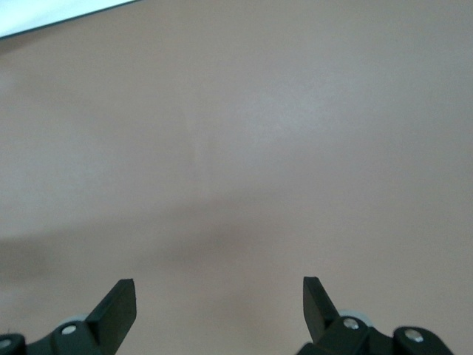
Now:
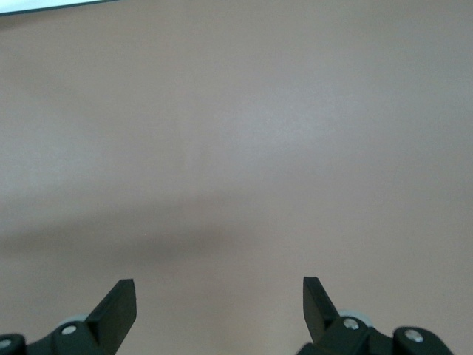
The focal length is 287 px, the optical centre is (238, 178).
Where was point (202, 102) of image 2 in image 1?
[205, 96]
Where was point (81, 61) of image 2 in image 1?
[89, 70]
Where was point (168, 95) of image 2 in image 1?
[173, 93]
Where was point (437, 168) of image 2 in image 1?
[446, 137]
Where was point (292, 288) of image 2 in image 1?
[310, 267]
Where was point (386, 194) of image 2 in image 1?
[396, 168]
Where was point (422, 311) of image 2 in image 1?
[443, 280]
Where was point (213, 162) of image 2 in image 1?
[222, 153]
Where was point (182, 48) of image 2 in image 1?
[181, 46]
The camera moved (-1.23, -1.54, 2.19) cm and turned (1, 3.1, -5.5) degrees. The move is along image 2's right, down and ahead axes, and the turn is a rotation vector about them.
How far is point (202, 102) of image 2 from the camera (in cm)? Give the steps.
Same point in image 1: (205, 96)
Lens distortion: small
With the camera's turn undone = (205, 96) rotated by (-1, -3.1, 5.5) degrees = (197, 97)
Parallax in x = 197 - 202 = -5 px, too small to triangulate
Depth by eye ≈ 61.9 cm
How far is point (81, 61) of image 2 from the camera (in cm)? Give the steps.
Same point in image 1: (89, 70)
Lens distortion: small
With the camera's turn undone = (89, 70) rotated by (-1, -3.1, 5.5) degrees = (81, 58)
Parallax in y = 58 - 61 = -3 px, too small to triangulate
Depth by eye ≈ 61.5 cm
